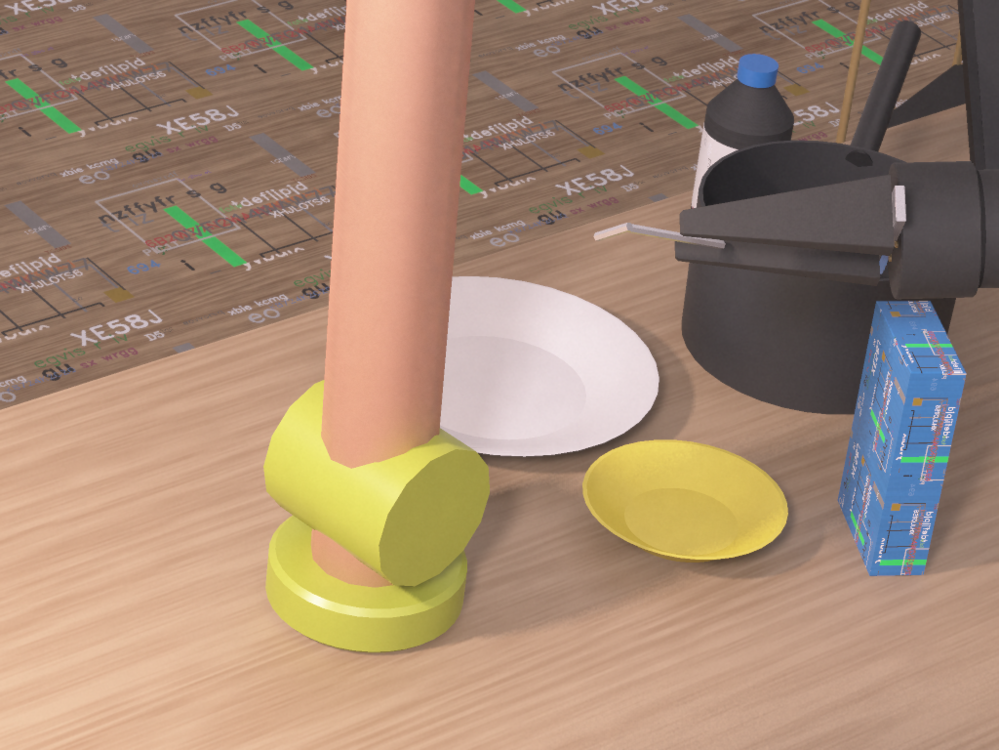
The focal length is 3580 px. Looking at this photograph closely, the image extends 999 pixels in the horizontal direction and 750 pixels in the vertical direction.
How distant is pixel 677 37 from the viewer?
15.762ft

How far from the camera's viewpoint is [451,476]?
224.7 cm

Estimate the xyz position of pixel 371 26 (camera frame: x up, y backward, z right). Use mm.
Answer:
(200, -2064, -74)

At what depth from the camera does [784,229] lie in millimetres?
2089

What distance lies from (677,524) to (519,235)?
1908mm

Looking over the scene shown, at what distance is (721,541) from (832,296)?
0.696ft

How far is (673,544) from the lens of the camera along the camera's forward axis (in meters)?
2.414

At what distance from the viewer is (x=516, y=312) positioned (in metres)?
2.625

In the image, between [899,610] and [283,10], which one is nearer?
[899,610]

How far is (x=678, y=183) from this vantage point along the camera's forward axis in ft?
14.669

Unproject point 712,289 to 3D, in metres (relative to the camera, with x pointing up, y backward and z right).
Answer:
(0.061, -2.577, 0.153)

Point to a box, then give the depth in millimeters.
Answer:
(900, 437), 2354 millimeters

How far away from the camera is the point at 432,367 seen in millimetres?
2206

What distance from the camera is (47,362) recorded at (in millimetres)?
3975

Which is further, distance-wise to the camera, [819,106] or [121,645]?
[819,106]

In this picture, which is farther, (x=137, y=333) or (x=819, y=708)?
(x=137, y=333)

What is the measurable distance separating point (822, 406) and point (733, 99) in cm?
27.8
